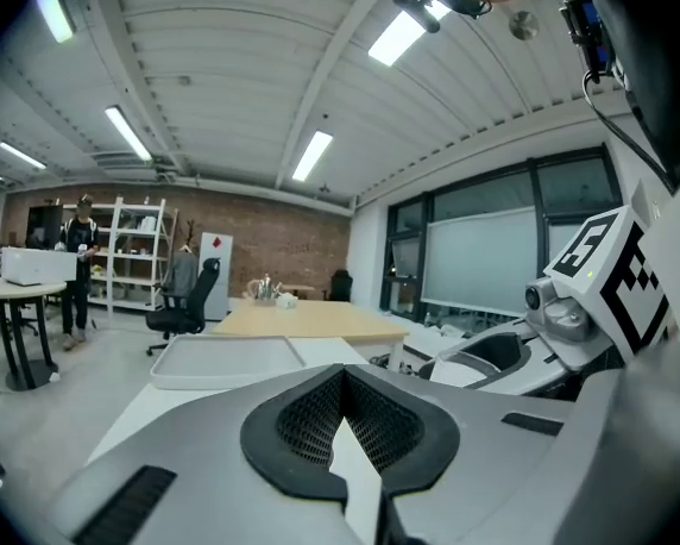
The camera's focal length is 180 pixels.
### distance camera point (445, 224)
2.43 metres

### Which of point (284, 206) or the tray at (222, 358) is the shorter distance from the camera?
The tray at (222, 358)

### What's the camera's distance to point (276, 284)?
3.63 metres

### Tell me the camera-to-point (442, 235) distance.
2.46 metres

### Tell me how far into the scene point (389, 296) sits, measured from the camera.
3.53 metres

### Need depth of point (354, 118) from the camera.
1.71 metres

